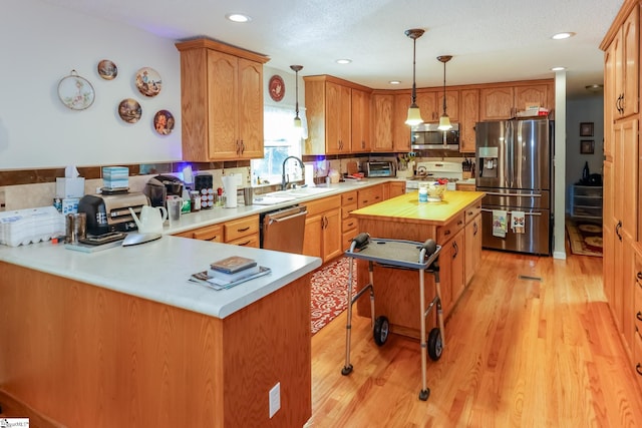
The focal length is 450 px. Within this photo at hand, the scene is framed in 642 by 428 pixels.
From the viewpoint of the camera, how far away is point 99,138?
10.2 ft

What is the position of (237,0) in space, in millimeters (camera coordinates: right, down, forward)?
(-510, -1300, 2729)

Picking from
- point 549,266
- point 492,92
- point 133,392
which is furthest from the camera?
point 492,92

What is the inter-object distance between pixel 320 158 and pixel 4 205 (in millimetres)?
3875

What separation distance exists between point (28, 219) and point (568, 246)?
6.12 meters

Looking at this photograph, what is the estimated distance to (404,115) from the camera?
22.0 ft

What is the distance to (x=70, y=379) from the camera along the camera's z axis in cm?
204

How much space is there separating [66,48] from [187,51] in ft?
3.16

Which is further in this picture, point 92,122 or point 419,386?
point 92,122

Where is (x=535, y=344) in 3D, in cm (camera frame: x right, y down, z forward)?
(148, 90, 309)

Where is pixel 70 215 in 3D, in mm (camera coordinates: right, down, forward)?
(-1381, 6, 2475)

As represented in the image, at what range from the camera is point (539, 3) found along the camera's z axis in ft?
9.34

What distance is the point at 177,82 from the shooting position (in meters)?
3.66

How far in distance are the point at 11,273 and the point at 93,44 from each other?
1631 millimetres

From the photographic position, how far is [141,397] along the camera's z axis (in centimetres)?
177

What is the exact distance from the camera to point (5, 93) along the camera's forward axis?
101 inches

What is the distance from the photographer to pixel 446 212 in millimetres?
3248

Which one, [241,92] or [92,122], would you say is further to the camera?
[241,92]

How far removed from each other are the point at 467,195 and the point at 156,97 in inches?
113

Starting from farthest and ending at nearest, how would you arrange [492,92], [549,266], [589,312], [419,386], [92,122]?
[492,92] → [549,266] → [589,312] → [92,122] → [419,386]

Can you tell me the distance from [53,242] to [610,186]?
3.85 meters

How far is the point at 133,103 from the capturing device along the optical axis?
10.9 ft
